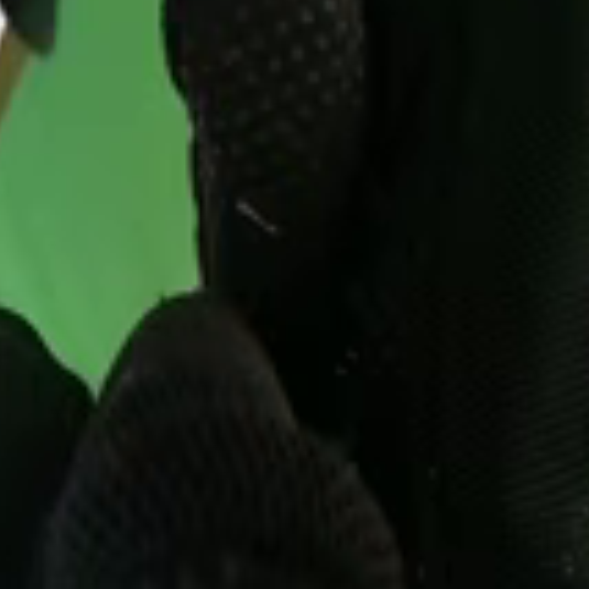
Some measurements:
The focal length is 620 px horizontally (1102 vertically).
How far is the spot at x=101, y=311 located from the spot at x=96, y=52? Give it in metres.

About 0.30 meters.

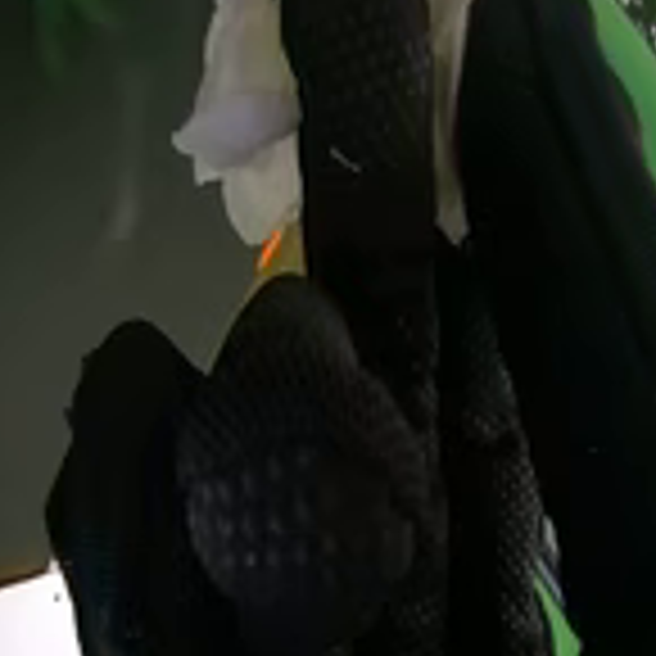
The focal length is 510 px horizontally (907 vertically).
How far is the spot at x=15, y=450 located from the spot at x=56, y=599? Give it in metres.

About 0.09 meters.

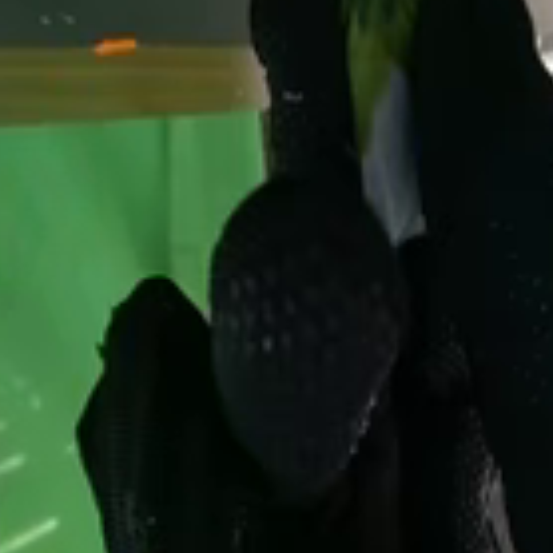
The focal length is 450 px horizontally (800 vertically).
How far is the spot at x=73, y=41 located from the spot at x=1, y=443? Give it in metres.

About 0.98 meters.

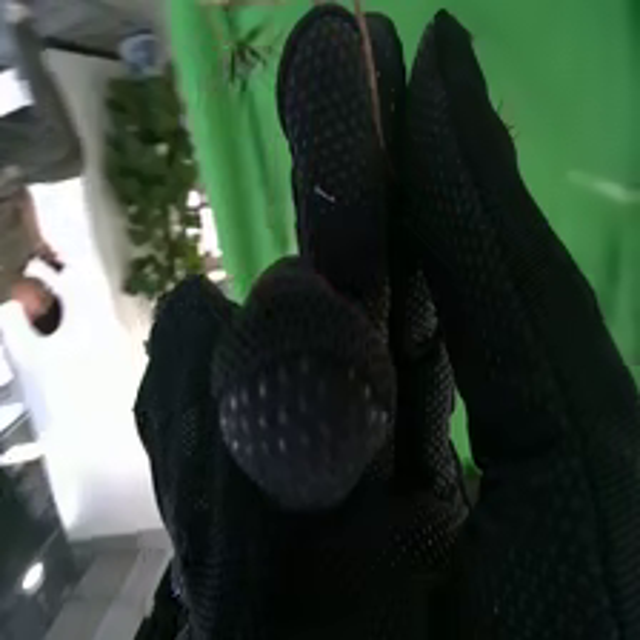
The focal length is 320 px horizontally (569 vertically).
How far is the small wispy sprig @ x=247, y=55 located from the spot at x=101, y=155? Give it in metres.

About 1.97 meters.

